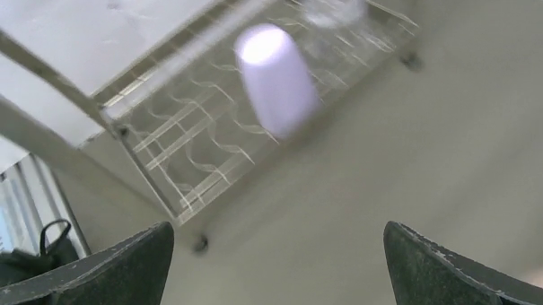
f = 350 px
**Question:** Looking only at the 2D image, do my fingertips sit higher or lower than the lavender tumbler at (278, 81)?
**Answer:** lower

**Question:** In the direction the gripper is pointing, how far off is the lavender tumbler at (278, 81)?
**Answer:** 9.1 inches

